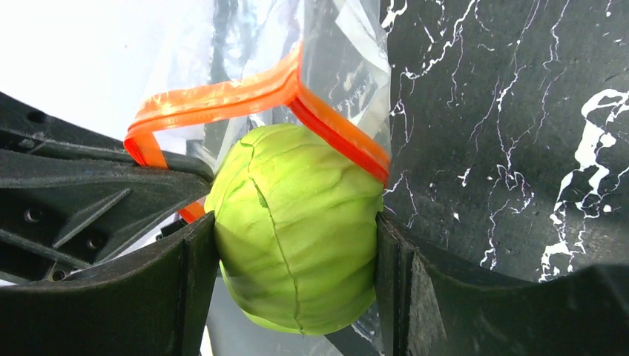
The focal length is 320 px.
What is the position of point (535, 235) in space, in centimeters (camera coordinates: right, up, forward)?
(16.2, -4.0, 23.3)

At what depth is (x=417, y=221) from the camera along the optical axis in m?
0.304

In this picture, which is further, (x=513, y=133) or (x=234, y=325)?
(x=234, y=325)

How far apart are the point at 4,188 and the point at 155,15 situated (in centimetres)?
52.8

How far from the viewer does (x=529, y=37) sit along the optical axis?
22.5 centimetres

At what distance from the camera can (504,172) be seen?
24.4cm

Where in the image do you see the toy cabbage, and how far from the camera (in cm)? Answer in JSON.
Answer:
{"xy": [297, 237], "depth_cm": 11.3}

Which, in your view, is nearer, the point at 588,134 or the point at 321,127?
the point at 321,127

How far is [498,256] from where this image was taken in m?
0.253

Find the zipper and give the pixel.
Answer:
(223,92)

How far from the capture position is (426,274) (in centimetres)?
8.1

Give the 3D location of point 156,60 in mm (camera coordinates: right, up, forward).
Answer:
(-285, 217, 574)

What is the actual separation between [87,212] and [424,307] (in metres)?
0.155

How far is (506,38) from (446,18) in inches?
2.11

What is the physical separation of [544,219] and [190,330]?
240 mm

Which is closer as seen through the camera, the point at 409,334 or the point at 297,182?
the point at 409,334

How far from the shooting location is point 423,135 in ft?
0.957

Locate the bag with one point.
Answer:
(342, 44)

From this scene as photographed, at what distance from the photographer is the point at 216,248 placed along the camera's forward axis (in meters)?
0.137

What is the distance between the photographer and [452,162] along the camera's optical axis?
10.79 inches
